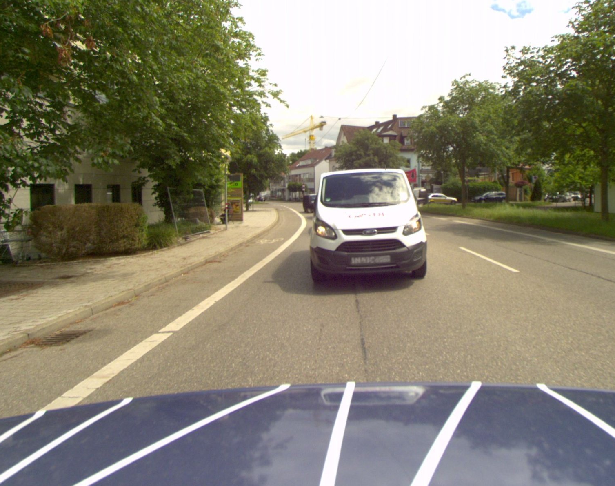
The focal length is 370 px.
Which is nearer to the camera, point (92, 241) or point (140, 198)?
point (92, 241)

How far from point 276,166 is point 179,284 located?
29.8 meters

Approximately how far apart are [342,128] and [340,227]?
59.0 m

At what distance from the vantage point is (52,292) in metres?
7.89

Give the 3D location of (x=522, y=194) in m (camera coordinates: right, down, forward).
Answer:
(28.02, -6.18, 44.59)

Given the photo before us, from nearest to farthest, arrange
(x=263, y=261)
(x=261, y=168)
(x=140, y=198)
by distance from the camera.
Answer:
(x=263, y=261) → (x=140, y=198) → (x=261, y=168)

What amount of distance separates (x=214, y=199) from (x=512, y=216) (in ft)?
50.0

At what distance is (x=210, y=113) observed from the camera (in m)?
12.6

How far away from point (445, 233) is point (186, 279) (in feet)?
29.5

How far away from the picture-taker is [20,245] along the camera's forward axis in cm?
992

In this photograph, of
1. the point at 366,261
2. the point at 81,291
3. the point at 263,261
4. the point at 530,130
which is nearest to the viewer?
the point at 366,261

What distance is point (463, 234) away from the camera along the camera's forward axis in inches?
512

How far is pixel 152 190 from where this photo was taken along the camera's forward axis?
47.4 ft

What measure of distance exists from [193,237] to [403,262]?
12.4 m

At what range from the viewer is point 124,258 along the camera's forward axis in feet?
35.9

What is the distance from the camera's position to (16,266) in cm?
1063

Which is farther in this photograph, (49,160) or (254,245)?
(254,245)

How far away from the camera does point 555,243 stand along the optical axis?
10647mm

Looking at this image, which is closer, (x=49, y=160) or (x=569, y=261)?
(x=49, y=160)

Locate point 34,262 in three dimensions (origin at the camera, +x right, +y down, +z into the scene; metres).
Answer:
(-7.23, 0.43, 11.12)

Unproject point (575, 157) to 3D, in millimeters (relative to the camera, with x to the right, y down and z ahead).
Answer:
(11243, -3535, 13975)

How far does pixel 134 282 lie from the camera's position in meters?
8.50

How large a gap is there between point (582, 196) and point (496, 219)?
9125 mm
